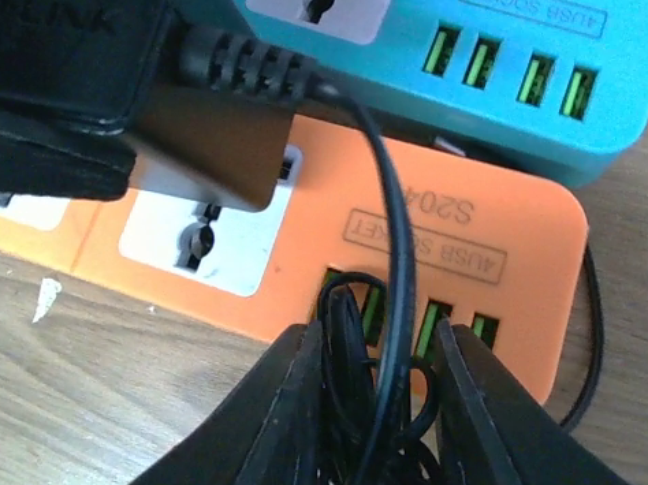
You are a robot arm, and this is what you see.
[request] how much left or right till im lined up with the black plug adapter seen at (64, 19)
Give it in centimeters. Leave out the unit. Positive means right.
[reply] -3.6
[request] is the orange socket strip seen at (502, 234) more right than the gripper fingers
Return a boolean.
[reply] true
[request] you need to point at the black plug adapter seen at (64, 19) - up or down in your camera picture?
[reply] up
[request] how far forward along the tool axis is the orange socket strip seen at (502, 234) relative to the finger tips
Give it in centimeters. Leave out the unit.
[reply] 2.0
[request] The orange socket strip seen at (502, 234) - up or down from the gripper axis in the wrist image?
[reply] up
